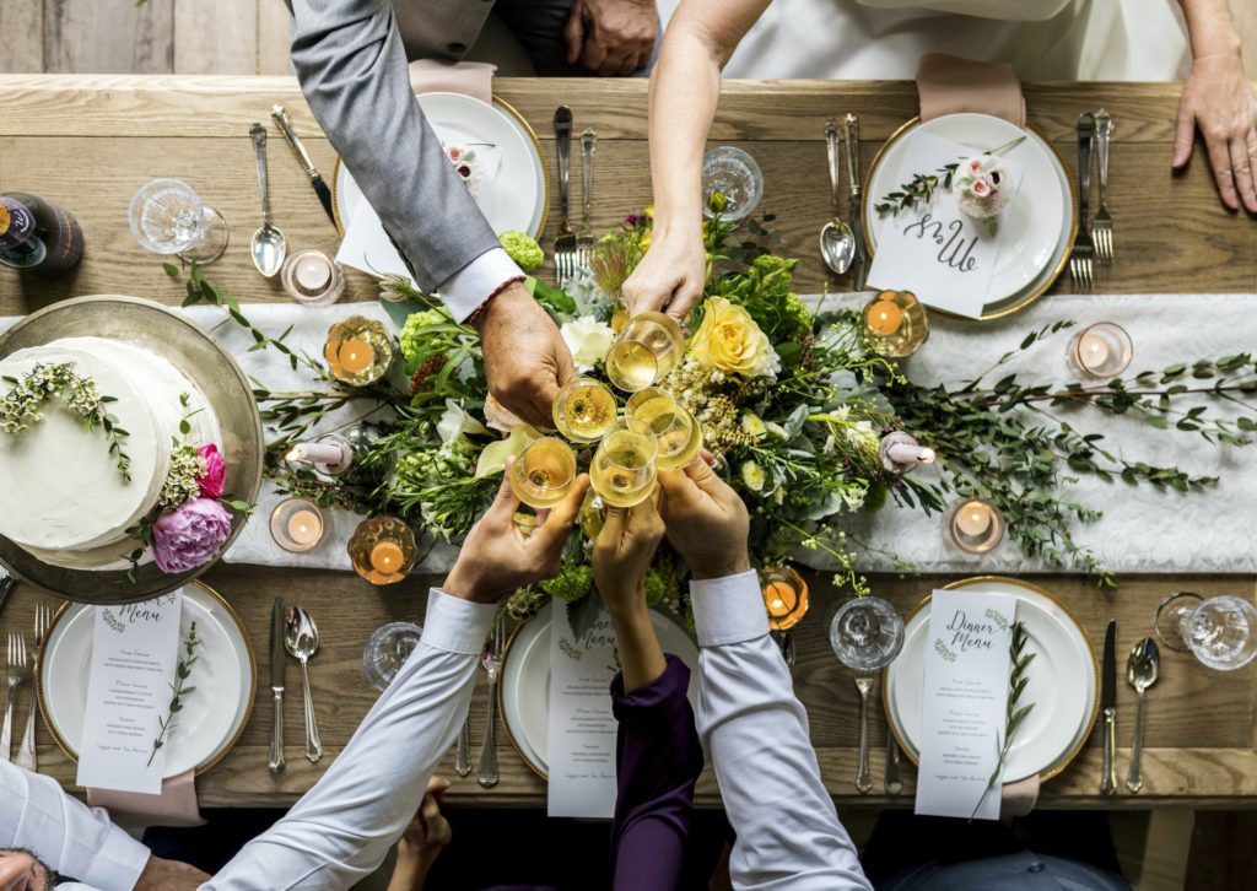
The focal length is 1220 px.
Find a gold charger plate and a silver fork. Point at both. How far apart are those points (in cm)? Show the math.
Gold charger plate: pixel (221, 748), depth ≈ 142.2 cm
Silver fork: pixel (564, 177), depth ≈ 145.6 cm
Offset in the image plane ≈ 78.3 cm
Depth offset = 145.6 - 142.2 = 3.4 cm
Total distance = sqrt(offset in the image plane^2 + depth offset^2) = sqrt(78.3^2 + 3.4^2) = 78.4 cm
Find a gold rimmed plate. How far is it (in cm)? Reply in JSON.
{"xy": [199, 711], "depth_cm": 142.5}
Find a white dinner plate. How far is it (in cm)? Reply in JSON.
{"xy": [1044, 687], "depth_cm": 142.2}
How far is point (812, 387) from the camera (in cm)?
129.8
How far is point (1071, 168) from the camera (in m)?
1.463
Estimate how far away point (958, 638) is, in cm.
141.7
